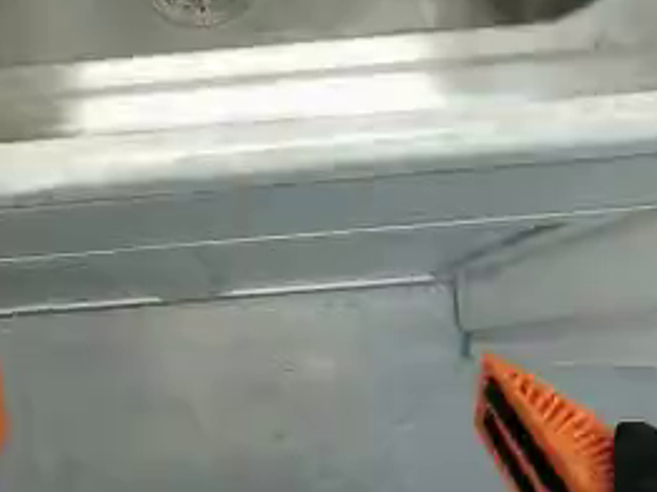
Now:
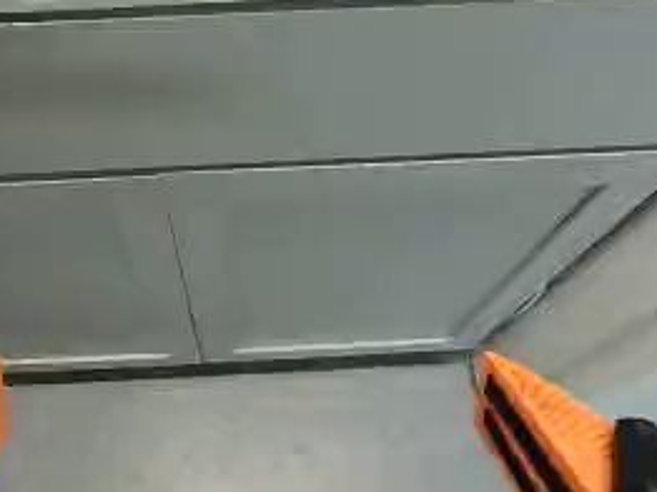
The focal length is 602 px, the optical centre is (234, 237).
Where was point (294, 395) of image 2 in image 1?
[286, 316]
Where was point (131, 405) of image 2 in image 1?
[138, 329]
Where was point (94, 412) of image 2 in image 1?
[105, 337]
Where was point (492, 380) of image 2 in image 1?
on the gripper
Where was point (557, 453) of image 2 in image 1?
on the gripper
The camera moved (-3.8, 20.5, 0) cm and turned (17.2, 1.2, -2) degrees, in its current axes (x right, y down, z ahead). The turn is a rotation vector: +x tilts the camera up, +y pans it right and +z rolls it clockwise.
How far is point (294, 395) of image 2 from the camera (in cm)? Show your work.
In image 1: (286, 316)
Lens distortion: small
Corrected for the turn = (286, 316) rotated by (-17.2, -1.2, 2) degrees = (271, 515)
Parallax in y = 515 - 395 = 120 px
Pixels from centre = 515 - 237 = 278 px
Depth = (focal length × move down - pixels from centre × move ahead) / parallax = (602 × 20.5 - 278 × 0) / 120 = (12341 - 0) / 120 = 12341 / 120 = 102.8 cm
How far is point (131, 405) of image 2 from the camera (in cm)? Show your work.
In image 1: (138, 329)
Lens distortion: small
Corrected for the turn = (138, 329) rotated by (-17.2, -1.2, 2) degrees = (108, 526)
Parallax in y = 526 - 405 = 121 px
Pixels from centre = 526 - 237 = 289 px
Depth = (focal length × move down - pixels from centre × move ahead) / parallax = (602 × 20.5 - 289 × 0) / 121 = (12341 - 0) / 121 = 12341 / 121 = 102.0 cm
